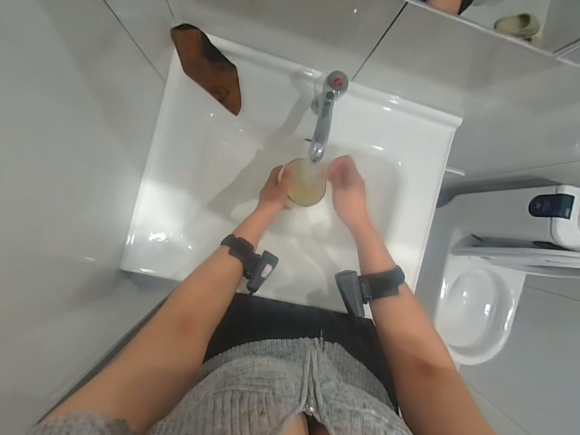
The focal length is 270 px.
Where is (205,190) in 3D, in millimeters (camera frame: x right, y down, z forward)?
(-179, -57, 566)

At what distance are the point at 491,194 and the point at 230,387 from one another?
1085mm

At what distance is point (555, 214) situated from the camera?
28.43 inches

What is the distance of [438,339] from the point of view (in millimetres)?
355

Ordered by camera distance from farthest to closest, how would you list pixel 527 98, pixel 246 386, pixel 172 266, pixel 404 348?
pixel 527 98 > pixel 172 266 > pixel 404 348 > pixel 246 386

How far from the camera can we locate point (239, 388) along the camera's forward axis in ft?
0.717

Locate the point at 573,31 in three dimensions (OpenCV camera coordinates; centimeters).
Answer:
(91.2, -59.8, 85.9)

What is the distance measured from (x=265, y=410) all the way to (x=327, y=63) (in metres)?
0.619

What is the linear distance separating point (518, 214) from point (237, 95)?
940 millimetres

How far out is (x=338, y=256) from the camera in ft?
2.034

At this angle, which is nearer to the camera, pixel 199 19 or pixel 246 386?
pixel 246 386

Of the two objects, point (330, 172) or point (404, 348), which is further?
point (330, 172)

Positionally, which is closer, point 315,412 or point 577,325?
point 315,412

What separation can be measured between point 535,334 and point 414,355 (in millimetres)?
1545

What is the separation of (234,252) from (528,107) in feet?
3.224

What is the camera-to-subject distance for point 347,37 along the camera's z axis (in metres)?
0.554

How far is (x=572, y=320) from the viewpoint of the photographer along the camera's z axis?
1.180 meters

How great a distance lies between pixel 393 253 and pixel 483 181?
0.631 meters

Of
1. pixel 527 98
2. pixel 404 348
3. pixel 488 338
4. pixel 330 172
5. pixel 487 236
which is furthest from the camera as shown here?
pixel 488 338

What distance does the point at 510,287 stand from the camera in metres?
1.076

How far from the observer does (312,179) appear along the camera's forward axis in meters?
0.488

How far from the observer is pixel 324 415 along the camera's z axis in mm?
220

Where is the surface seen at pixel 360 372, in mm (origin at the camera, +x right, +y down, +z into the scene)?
(98, 215, 370)
